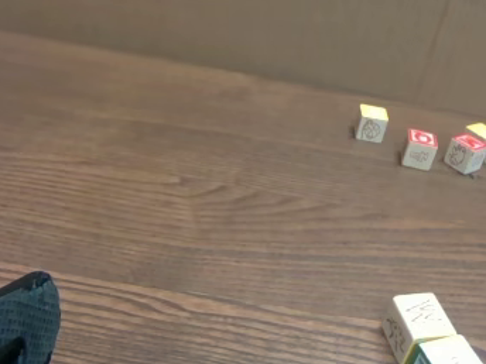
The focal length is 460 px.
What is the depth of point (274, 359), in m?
0.27
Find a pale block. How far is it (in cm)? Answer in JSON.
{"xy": [414, 320], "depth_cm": 27.0}
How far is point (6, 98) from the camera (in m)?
0.46
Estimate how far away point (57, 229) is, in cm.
32.4
